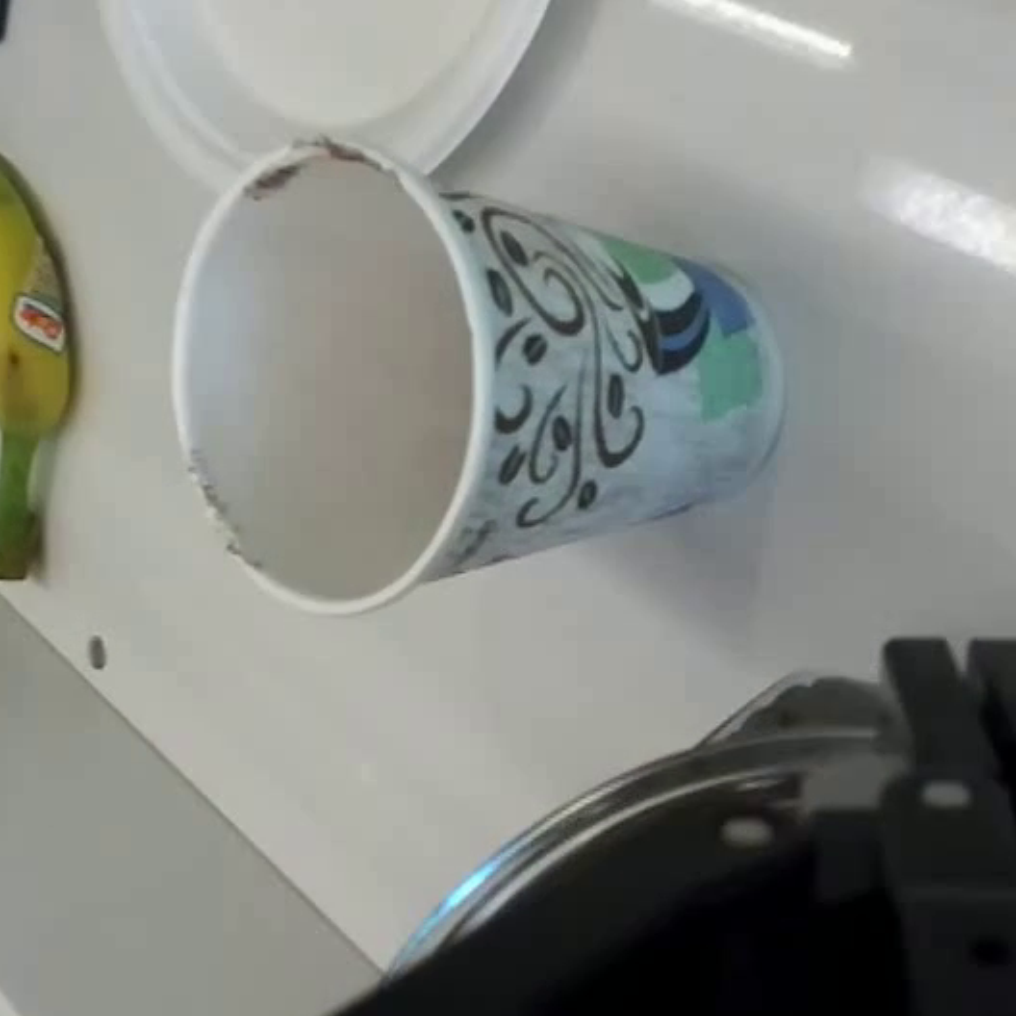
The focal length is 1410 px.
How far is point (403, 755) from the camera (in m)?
0.427
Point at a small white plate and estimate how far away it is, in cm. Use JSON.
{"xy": [304, 14], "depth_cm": 41.4}
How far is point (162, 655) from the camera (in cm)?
49.0
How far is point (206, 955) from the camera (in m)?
0.422
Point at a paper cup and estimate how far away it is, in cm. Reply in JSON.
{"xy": [501, 356], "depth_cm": 23.8}
